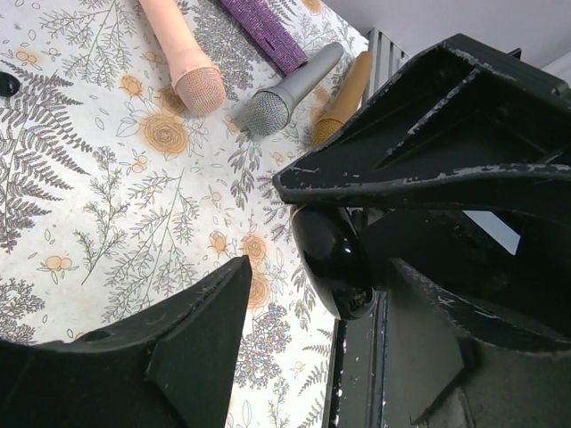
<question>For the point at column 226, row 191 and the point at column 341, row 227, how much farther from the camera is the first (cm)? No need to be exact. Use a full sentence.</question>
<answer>Seen from the camera, the point at column 226, row 191 lies further off than the point at column 341, row 227 by about 27 cm.</answer>
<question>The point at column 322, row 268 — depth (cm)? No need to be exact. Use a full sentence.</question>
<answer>The point at column 322, row 268 appears at a camera distance of 13 cm.</answer>
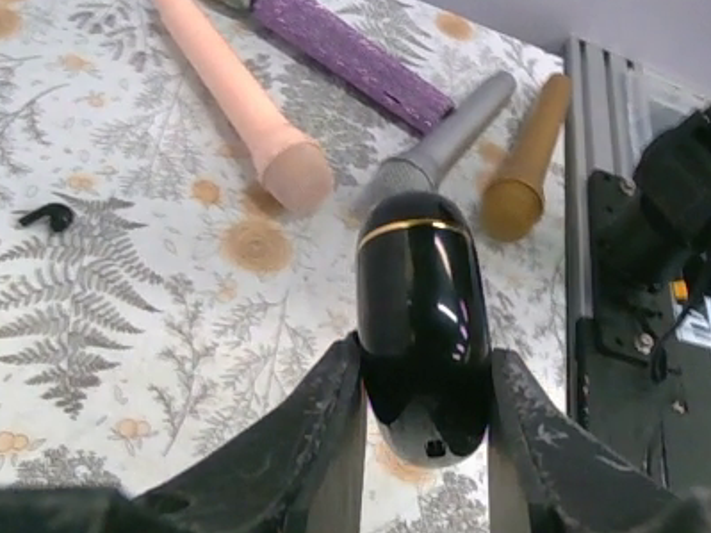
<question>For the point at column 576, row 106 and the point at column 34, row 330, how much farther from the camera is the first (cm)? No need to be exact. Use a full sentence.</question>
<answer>Seen from the camera, the point at column 576, row 106 lies further off than the point at column 34, row 330 by about 29 cm.</answer>
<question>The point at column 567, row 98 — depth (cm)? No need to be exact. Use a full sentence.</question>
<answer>The point at column 567, row 98 appears at a camera distance of 71 cm.</answer>
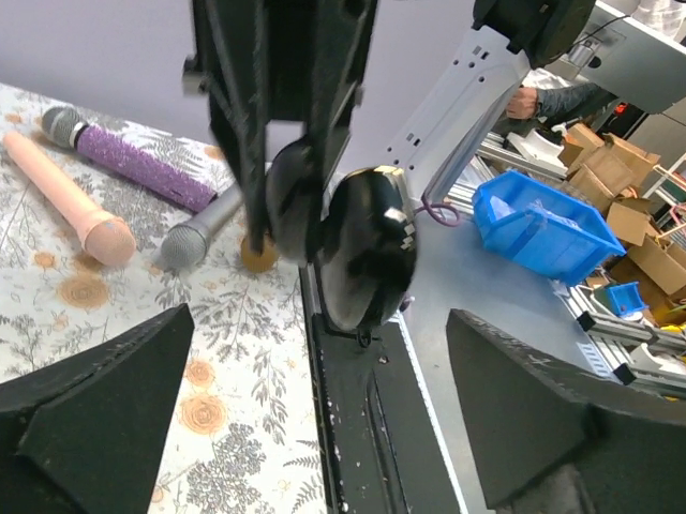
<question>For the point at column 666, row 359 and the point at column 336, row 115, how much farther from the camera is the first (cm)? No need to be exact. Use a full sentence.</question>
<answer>Seen from the camera, the point at column 666, row 359 lies further off than the point at column 336, row 115 by about 70 cm.</answer>
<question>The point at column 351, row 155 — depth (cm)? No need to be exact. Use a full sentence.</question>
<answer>The point at column 351, row 155 appears at a camera distance of 86 cm.</answer>
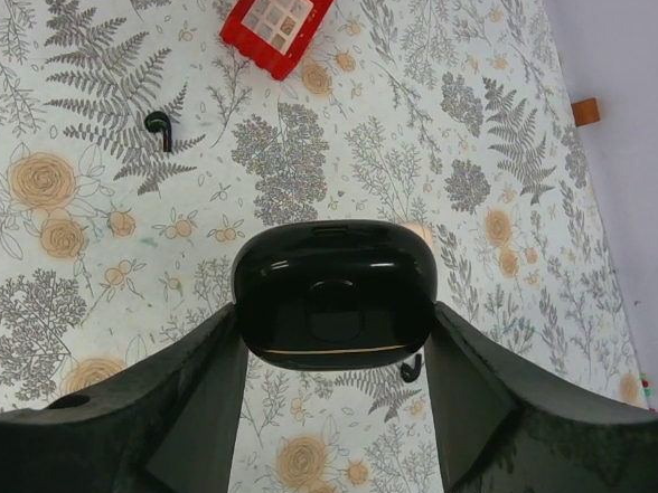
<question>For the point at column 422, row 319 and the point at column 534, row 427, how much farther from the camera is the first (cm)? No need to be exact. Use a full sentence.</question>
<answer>Seen from the camera, the point at column 422, row 319 lies further off than the point at column 534, row 427 by about 6 cm.</answer>
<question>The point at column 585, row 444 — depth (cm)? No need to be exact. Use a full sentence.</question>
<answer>The point at column 585, row 444 appears at a camera distance of 5 cm.</answer>
